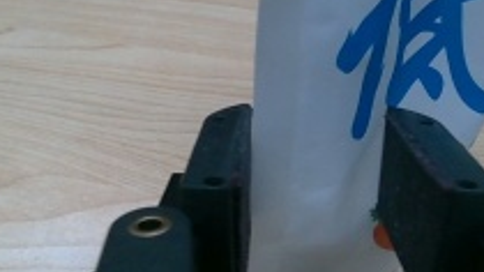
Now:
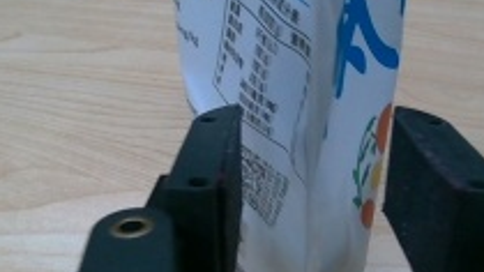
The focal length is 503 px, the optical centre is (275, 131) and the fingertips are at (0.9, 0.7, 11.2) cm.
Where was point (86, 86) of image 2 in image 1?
[92, 86]
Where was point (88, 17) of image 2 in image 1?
[85, 11]
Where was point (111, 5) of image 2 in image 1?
[108, 0]
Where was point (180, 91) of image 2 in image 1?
[193, 92]
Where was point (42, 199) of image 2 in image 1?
[60, 208]
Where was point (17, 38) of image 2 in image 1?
[10, 32]
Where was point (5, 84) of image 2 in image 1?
[3, 82]
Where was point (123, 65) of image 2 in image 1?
[129, 64]
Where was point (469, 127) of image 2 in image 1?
out of view
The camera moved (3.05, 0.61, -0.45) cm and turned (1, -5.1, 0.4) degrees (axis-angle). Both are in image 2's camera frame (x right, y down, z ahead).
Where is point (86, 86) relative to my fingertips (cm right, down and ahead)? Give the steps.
Match in image 1: (92, 86)
Lens distortion: small
With the camera's turn undone = (92, 86) rotated by (-1, 5.1, -0.4) degrees = (141, 97)
Disparity in x = 141 - 86 = 55 px
Pixels from centre = 141 - 275 = -134 px
Depth = (focal length * move right - pixels from centre * move ahead) / disparity = (503 * 3.05 - (-134) * (-0.45)) / 55 = (1534.15 - 60.3) / 55 = 1473.85 / 55 = 26.8 cm
Right of the camera = (x - centre x) * depth / focal length = (86 - 275) * 26.8 / 503 = -10.1 cm
Down from the camera = (y - centre y) * depth / focal length = (86 - 131) * 26.8 / 503 = -2.4 cm
From the fingertips = (right, down, depth) - fingertips = (-10.1, -2.4, 26.8) - (0.9, 0.7, 11.2) = (-11.0, -3.1, 15.6) cm
Between the fingers? no
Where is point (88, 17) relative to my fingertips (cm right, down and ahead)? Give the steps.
Match in image 1: (85, 11)
Lens distortion: small
With the camera's turn undone = (85, 11) rotated by (-1, 5.1, -0.4) degrees = (134, 25)
Disparity in x = 134 - 88 = 46 px
Pixels from centre = 134 - 275 = -141 px
Depth = (focal length * move right - pixels from centre * move ahead) / disparity = (503 * 3.05 - (-141) * (-0.45)) / 46 = (1534.15 - 63.45) / 46 = 1470.7 / 46 = 32.0 cm
Right of the camera = (x - centre x) * depth / focal length = (88 - 275) * 32.0 / 503 = -11.9 cm
Down from the camera = (y - centre y) * depth / focal length = (17 - 131) * 32.0 / 503 = -7.3 cm
From the fingertips = (right, down, depth) - fingertips = (-11.9, -7.3, 32.0) - (0.9, 0.7, 11.2) = (-12.8, -8.0, 20.8) cm
Between the fingers? no
